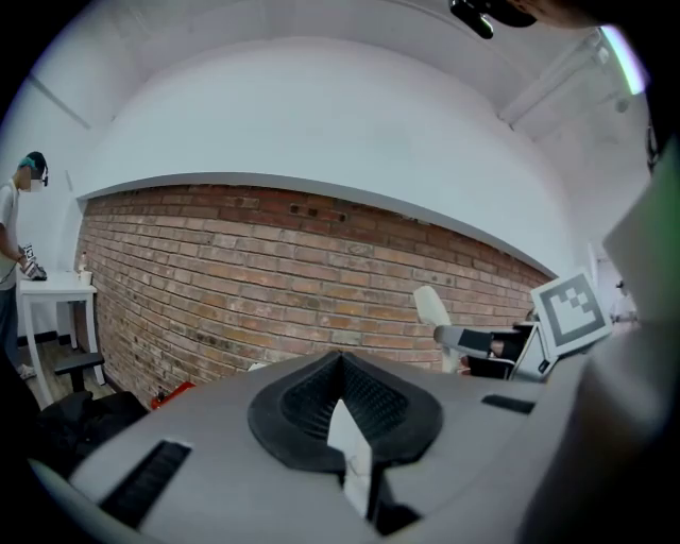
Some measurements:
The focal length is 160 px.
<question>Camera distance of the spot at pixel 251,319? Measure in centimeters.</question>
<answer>Depth: 56.2 centimeters.</answer>
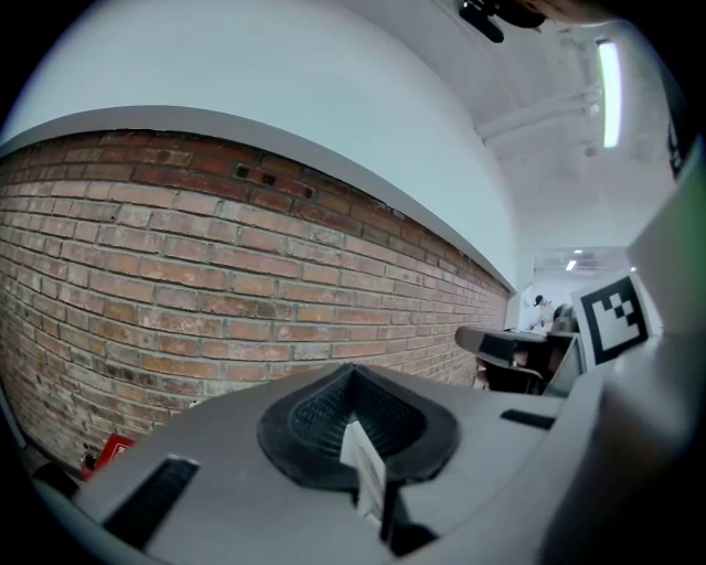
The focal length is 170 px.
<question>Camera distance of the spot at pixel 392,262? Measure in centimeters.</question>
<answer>Depth: 63.8 centimeters.</answer>
